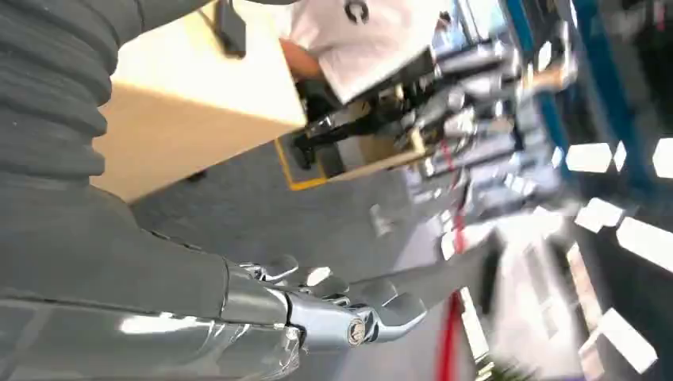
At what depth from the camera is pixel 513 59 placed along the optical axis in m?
1.713

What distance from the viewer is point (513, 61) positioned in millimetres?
1714

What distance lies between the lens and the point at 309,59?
1.011 meters

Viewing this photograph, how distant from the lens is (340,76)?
3.373 ft
